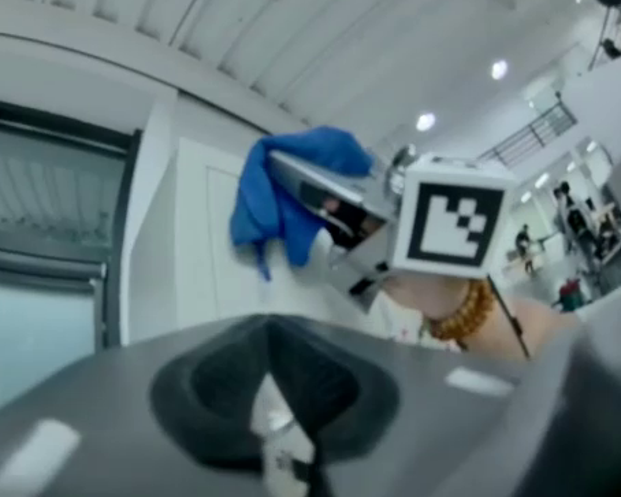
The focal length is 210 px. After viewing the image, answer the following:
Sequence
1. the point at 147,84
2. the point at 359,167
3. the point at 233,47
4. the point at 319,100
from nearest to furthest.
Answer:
1. the point at 359,167
2. the point at 147,84
3. the point at 233,47
4. the point at 319,100

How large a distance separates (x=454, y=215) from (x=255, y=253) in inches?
6.44

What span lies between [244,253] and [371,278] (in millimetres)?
113

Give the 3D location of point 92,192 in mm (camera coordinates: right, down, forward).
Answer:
(-967, -216, 583)

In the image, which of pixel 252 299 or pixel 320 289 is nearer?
pixel 252 299

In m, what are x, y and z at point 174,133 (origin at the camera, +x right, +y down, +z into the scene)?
(-0.571, -0.485, 0.665)

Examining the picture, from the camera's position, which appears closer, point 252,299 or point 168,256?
point 168,256

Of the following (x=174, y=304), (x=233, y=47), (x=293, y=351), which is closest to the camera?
(x=293, y=351)

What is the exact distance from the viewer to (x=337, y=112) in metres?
1.400

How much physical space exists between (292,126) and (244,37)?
2.156ft

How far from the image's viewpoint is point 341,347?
0.081 metres

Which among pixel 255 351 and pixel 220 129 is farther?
pixel 220 129

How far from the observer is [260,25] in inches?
25.62

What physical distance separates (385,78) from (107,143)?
180.8 centimetres

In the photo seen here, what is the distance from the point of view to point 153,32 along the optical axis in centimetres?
46.0

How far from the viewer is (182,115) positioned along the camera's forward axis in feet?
2.339

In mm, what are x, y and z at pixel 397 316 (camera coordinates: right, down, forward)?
(183, 145, 434)

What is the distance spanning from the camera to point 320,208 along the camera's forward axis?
6.81 inches

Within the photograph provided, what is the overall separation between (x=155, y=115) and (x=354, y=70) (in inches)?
49.28

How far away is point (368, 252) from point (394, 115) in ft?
4.921

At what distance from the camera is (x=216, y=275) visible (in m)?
0.156

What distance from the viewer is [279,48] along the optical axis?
31.81 inches

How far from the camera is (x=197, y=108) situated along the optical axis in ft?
2.600
